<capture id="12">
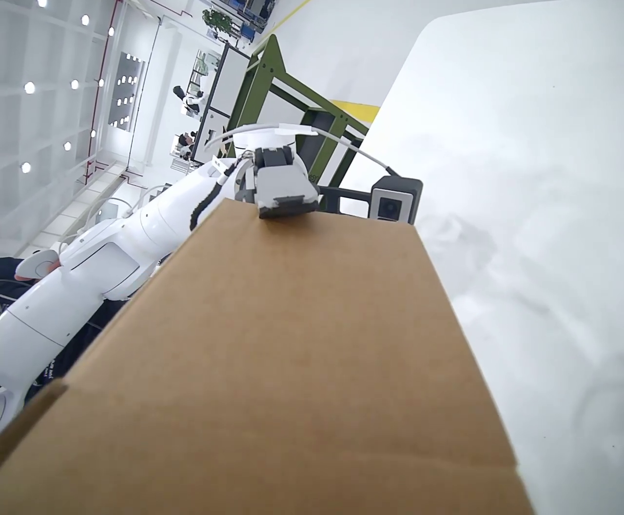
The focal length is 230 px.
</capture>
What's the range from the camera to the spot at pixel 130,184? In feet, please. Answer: 17.0ft.
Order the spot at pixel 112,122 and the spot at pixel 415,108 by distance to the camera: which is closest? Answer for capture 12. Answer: The spot at pixel 415,108.
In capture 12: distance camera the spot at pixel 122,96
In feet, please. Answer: 16.2ft.
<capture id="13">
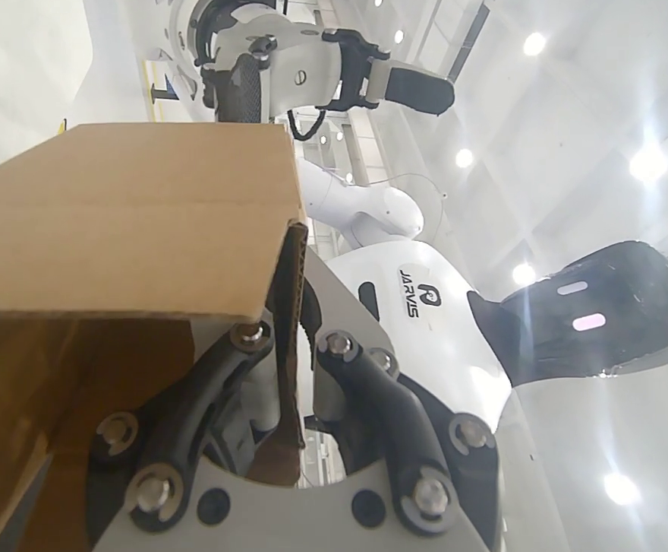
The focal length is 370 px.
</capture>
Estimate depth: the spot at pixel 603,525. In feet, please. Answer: 12.2ft.
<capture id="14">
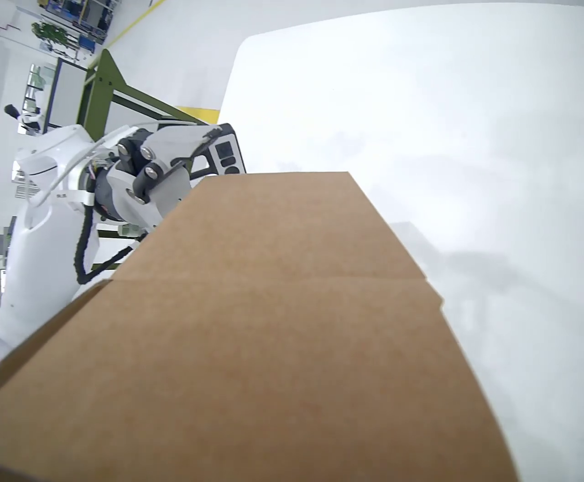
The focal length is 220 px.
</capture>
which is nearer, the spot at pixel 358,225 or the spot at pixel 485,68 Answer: The spot at pixel 358,225.
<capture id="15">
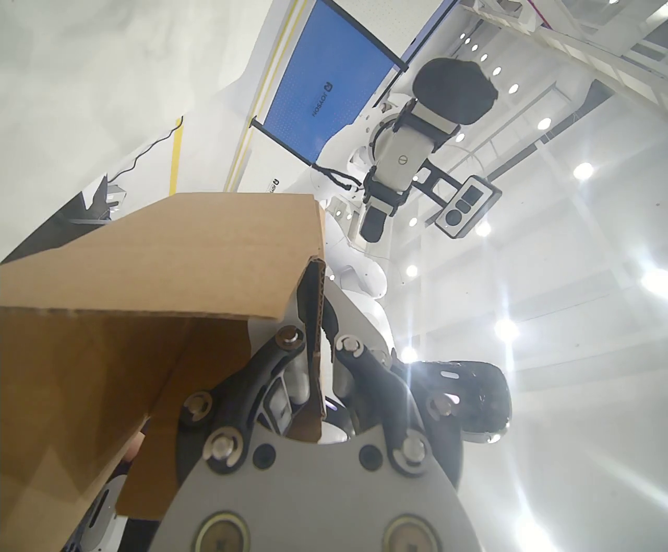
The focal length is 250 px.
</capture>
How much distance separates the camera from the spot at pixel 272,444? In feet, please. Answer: 0.2ft.
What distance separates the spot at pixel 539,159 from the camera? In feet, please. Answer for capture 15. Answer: 14.8ft.
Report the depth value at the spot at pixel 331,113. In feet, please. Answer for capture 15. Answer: 9.1ft.
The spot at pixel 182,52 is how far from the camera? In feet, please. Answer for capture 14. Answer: 7.0ft.
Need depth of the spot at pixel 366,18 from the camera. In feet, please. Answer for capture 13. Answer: 23.1ft.
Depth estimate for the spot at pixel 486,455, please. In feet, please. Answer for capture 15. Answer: 10.7ft.
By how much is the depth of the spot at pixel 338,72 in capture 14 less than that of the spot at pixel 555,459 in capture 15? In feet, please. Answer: 8.4ft.
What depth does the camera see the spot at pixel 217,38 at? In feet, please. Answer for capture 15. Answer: 1.3ft.
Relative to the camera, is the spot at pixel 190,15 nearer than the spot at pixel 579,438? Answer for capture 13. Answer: Yep.
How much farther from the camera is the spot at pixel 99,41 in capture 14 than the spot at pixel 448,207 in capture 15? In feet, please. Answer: 11.8ft.
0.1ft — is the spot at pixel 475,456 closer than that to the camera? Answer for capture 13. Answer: Nope.
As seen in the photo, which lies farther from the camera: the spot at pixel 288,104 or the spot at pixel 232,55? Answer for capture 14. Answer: The spot at pixel 232,55.
